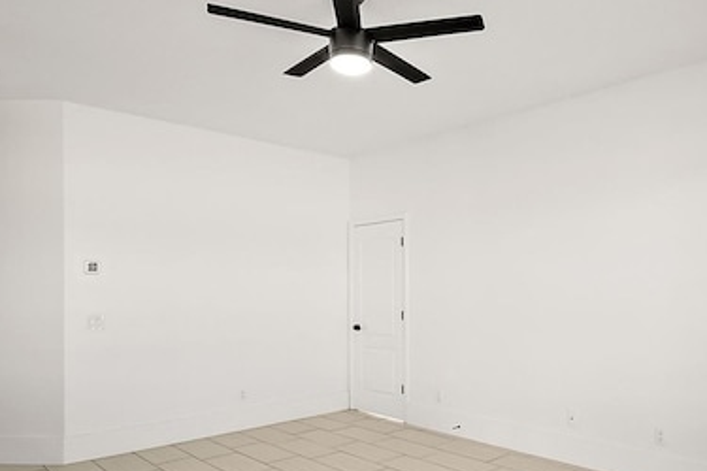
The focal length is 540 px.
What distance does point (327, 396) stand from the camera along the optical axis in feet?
20.3

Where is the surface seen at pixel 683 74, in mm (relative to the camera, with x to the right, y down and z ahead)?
(2329, -1140, 3601)

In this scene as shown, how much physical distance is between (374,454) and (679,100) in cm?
370

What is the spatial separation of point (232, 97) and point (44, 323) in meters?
2.43

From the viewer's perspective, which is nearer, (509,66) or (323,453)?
(509,66)

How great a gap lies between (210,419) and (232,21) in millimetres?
3710

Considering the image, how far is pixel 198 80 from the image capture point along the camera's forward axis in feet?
14.2

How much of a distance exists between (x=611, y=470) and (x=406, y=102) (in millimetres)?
3373

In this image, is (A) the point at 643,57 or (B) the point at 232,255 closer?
(A) the point at 643,57

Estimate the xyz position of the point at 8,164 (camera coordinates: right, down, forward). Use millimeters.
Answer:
(-2781, -553, 5035)

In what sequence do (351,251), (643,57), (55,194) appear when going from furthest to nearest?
(351,251), (55,194), (643,57)

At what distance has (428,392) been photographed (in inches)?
213

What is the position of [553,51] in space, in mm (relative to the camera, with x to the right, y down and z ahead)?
(1327, -1205, 3504)

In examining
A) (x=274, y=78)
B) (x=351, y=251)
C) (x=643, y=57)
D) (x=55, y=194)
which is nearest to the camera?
(x=643, y=57)

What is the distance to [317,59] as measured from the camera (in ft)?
9.50

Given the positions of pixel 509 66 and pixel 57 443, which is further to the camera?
pixel 57 443

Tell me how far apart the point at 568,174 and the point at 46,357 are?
180 inches

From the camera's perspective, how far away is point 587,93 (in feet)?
13.7

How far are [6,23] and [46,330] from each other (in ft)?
8.00

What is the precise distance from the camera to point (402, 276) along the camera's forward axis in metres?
5.83

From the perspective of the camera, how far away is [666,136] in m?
3.67

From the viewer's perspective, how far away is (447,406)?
17.0ft

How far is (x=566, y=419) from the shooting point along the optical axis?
4117mm
